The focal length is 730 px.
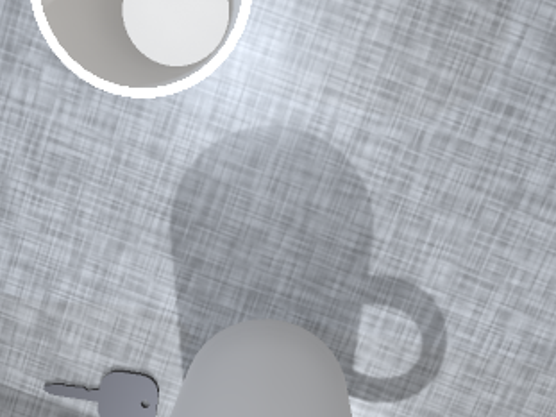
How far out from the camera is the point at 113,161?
1.052ft

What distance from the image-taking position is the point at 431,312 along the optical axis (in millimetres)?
327

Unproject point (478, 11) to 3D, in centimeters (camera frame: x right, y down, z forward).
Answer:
(8.2, -8.1, 30.9)

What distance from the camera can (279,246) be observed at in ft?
1.064

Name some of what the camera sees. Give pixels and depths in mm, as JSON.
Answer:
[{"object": "key", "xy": [117, 398], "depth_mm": 332}]

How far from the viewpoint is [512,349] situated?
32.8cm

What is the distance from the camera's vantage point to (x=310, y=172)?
320 millimetres

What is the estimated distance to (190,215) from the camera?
0.323 metres

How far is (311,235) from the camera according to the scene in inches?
12.73

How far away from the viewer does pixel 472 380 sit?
0.331m
